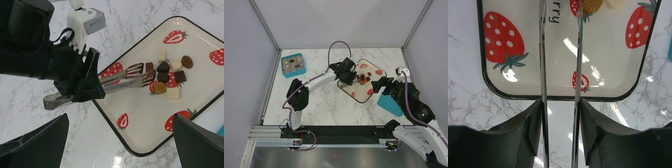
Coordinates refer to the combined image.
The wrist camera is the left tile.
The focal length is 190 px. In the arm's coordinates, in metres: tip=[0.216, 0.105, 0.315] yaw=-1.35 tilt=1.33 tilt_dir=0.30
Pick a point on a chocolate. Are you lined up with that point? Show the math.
Chocolate: pixel (162, 77)
Where the gripper would land if lowered straight down: (163, 160)
Error right in the image ~ 0.021 m
Error up in the image ~ 0.199 m
Image right, in the arm's axes = (cos(yaw), sin(yaw)) = (cos(-1.35), sin(-1.35)) = (0.219, -0.976)
Image up, in the arm's axes = (-sin(yaw), cos(yaw)) = (0.976, 0.219)
Move = error right * image right + error up * image up = 0.021 * (0.219, -0.976) + 0.199 * (0.976, 0.219) = (0.199, 0.023) m
Goal = tip + move = (0.216, 0.105) + (0.199, 0.023) = (0.415, 0.128) m
Distance to move = sqrt(0.199**2 + 0.023**2) = 0.200 m
Lined up (within 0.02 m)? 0.200 >= 0.02, so no
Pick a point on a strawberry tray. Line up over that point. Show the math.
Strawberry tray: pixel (208, 86)
Where the gripper would land if lowered straight down: (163, 160)
Error right in the image ~ 0.126 m
Error up in the image ~ 0.162 m
Image right, in the arm's axes = (cos(yaw), sin(yaw)) = (cos(-1.35), sin(-1.35)) = (0.219, -0.976)
Image up, in the arm's axes = (-sin(yaw), cos(yaw)) = (0.976, 0.219)
Move = error right * image right + error up * image up = 0.126 * (0.219, -0.976) + 0.162 * (0.976, 0.219) = (0.186, -0.087) m
Goal = tip + move = (0.216, 0.105) + (0.186, -0.087) = (0.402, 0.018) m
Distance to move = sqrt(0.186**2 + (-0.087)**2) = 0.205 m
Lined up to begin with (within 0.02 m)? 0.205 >= 0.02, so no
